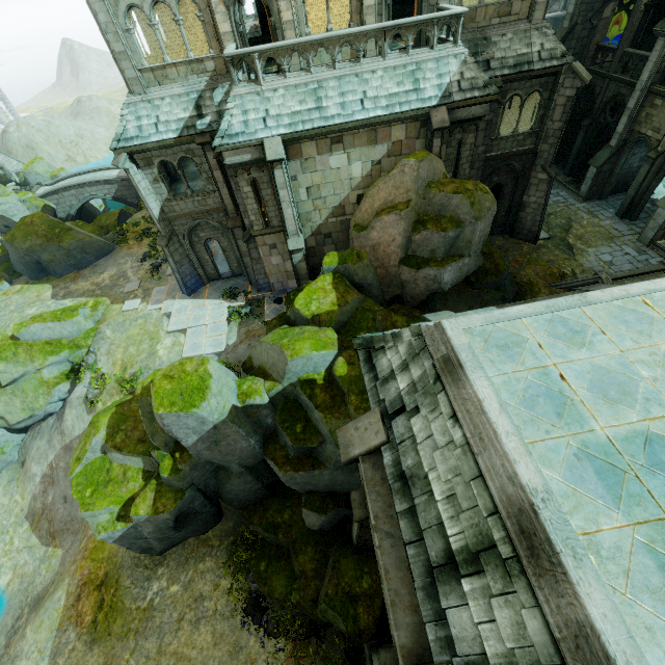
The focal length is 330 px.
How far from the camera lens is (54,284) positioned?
963 inches

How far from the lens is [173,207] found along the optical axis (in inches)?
690

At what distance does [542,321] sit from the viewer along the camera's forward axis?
5320 mm

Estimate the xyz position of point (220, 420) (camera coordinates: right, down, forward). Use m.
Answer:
(-3.52, 2.77, 10.48)

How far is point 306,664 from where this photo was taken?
12.0m

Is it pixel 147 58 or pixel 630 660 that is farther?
pixel 147 58

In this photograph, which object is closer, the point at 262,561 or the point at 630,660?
the point at 630,660

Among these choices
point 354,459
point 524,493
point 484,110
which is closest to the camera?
point 524,493

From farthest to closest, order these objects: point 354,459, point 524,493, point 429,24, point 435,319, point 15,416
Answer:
point 15,416 → point 429,24 → point 435,319 → point 354,459 → point 524,493

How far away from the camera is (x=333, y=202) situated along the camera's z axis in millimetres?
16281

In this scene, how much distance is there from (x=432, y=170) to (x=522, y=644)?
47.1 ft

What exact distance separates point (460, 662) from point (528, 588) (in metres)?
1.32

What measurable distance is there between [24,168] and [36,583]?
42.3 metres

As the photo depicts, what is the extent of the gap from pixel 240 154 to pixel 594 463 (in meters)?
15.2

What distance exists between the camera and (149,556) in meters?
14.5

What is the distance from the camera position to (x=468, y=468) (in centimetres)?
443

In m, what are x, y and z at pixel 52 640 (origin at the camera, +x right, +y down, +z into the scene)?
(-11.32, 12.46, 13.45)

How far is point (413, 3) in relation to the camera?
2083 centimetres

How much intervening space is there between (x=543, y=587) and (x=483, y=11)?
2030cm

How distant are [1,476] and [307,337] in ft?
81.0

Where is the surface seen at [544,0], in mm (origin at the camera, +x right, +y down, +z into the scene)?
(9122, -14251, 14273)

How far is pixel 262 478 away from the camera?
13656 mm

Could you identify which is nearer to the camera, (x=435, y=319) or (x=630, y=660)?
(x=630, y=660)
